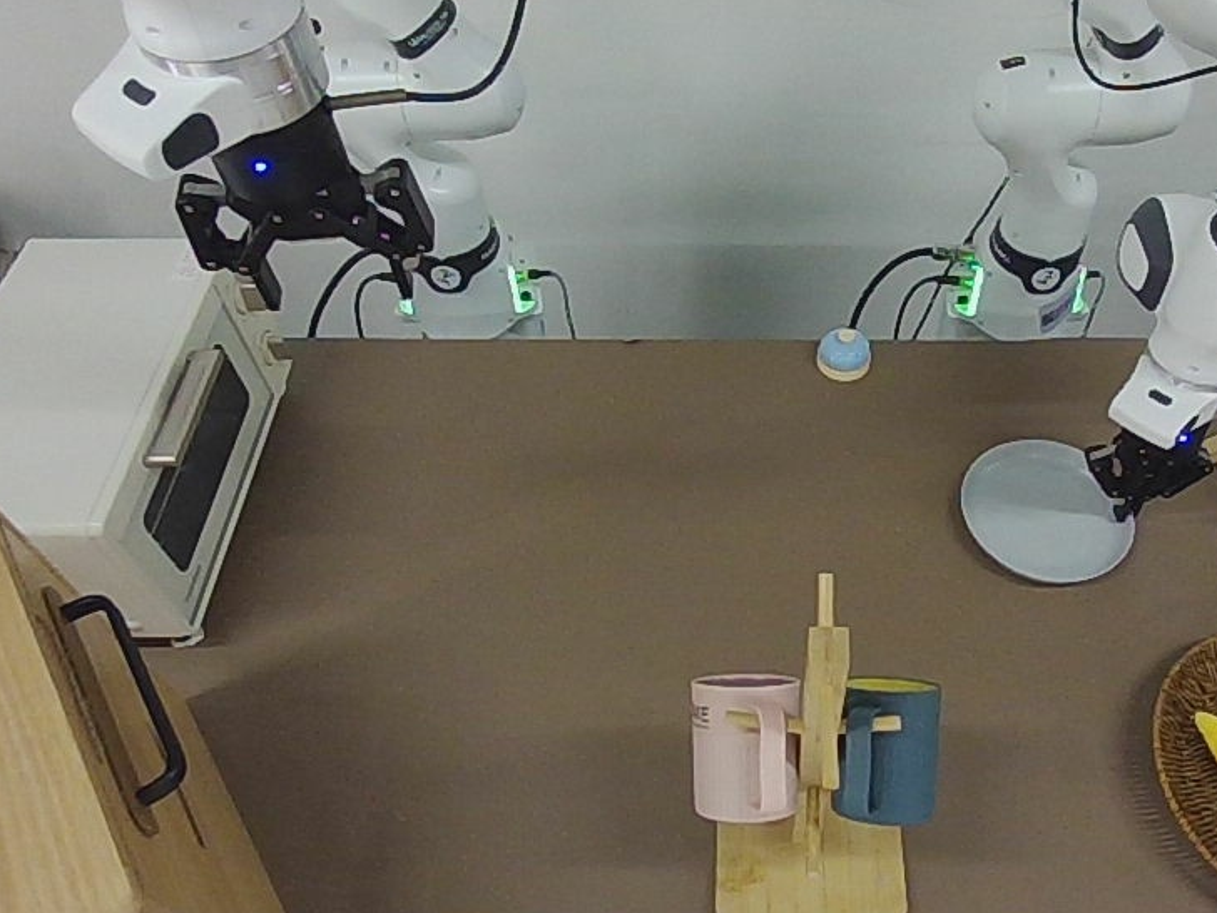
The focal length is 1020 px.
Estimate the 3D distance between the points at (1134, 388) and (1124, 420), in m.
0.031
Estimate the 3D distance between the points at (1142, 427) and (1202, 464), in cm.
16.3
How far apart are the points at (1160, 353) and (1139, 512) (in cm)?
22.6
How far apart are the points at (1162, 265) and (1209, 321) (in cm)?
7.0
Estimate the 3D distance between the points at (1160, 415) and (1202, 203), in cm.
18.5
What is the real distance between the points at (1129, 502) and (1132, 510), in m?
0.018
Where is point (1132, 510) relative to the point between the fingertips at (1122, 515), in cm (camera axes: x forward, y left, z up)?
-2.1, -0.3, 0.5
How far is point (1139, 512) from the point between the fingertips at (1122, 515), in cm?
2.4
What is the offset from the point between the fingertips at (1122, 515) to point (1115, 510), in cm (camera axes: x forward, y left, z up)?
-1.9, 1.4, 0.5
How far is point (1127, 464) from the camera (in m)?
1.028
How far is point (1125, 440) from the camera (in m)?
1.005
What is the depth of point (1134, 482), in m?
1.040
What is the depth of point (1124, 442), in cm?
101.0
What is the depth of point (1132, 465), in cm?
102.8
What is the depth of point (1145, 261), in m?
0.906
